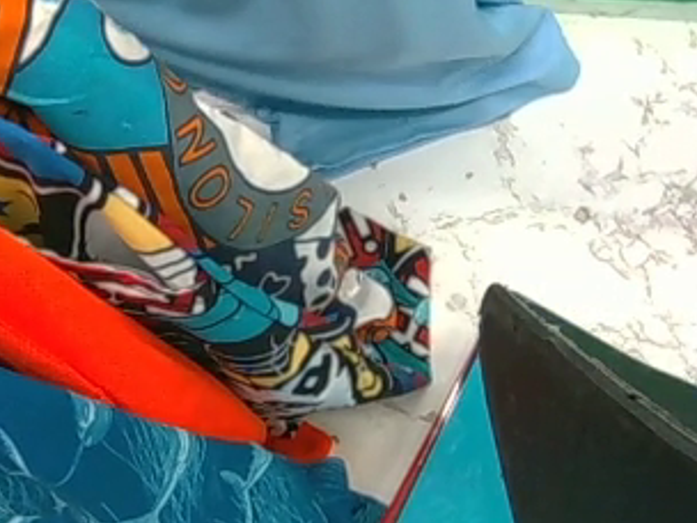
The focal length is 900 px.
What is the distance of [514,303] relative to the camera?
0.140 m

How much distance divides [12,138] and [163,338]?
118 mm

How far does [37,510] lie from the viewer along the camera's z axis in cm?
40.1

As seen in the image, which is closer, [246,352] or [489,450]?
[246,352]

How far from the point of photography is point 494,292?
0.147 m

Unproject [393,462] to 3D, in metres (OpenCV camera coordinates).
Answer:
(0.025, 0.118, 0.548)

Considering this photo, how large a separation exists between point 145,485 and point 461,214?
350mm

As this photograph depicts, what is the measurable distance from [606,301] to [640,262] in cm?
3.2

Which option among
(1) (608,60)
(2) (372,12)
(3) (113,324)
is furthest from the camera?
(1) (608,60)

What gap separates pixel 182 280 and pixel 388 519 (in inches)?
9.16

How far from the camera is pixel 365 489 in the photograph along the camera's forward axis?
0.545 m

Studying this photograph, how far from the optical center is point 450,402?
55.3 cm

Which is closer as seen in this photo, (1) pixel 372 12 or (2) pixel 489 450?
(1) pixel 372 12

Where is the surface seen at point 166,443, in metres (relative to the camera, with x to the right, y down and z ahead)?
(-0.068, 0.067, 0.332)

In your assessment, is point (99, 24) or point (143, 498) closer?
point (99, 24)

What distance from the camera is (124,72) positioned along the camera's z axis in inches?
12.10

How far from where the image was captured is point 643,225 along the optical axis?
1.888 ft

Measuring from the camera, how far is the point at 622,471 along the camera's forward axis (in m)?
0.101

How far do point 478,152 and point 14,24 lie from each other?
1.370 ft

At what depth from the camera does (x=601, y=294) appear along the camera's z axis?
562mm

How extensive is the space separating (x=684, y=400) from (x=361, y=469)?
463 mm

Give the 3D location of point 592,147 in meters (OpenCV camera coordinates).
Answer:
(0.159, -0.076, 0.614)

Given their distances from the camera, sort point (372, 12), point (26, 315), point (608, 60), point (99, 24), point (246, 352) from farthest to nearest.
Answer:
point (608, 60) → point (372, 12) → point (246, 352) → point (99, 24) → point (26, 315)
